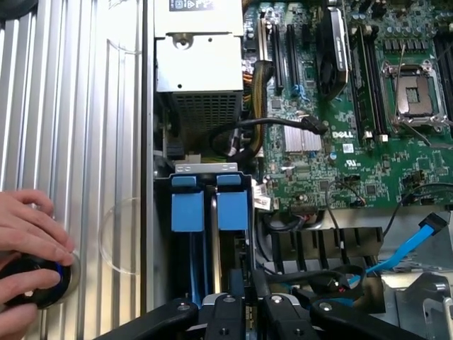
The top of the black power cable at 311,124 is 10 cm above the tabletop.
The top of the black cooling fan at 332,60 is 9 cm above the tabletop.
